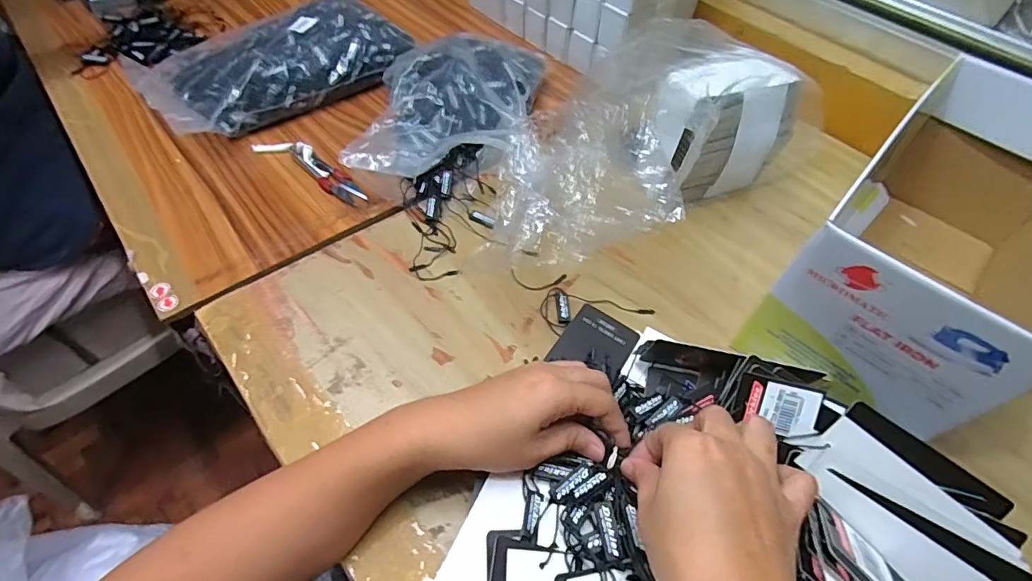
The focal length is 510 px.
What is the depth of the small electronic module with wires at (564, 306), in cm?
40.1
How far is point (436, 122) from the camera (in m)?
0.467
